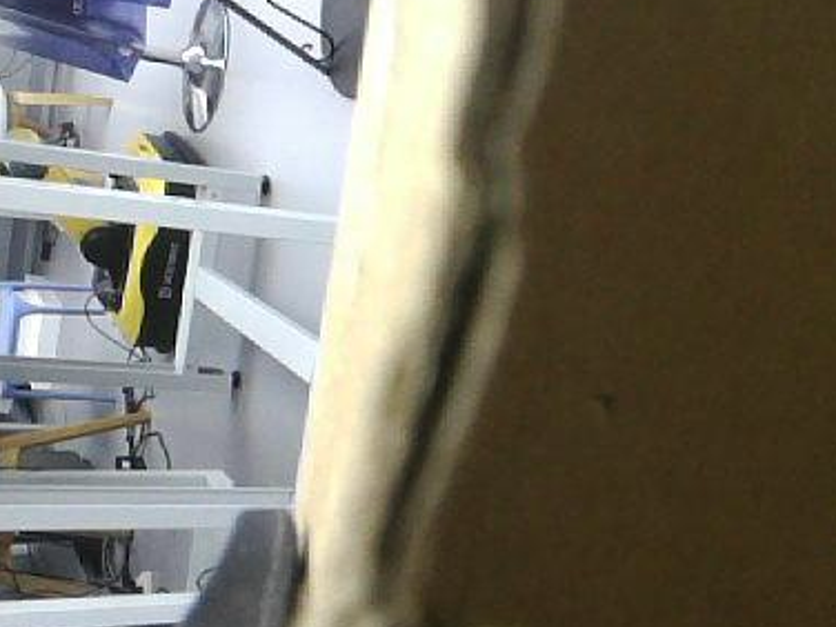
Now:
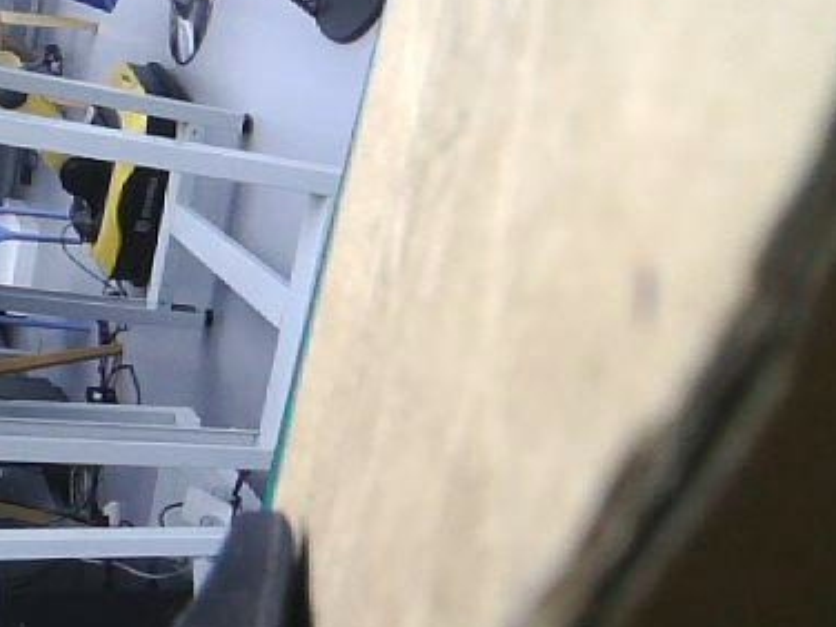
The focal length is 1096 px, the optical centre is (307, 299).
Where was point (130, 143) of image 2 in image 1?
[150, 205]
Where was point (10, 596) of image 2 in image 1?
out of view
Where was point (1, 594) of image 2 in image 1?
out of view
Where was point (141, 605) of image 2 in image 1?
out of view
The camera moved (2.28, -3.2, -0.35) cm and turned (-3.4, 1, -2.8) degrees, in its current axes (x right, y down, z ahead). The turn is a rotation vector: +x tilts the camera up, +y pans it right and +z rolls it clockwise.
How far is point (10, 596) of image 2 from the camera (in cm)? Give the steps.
Match in image 1: out of view, so can't triangulate
Depth by eye: about 340.1 cm
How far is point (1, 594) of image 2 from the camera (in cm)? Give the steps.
Match in image 1: out of view, so can't triangulate
Depth by eye: about 338.9 cm
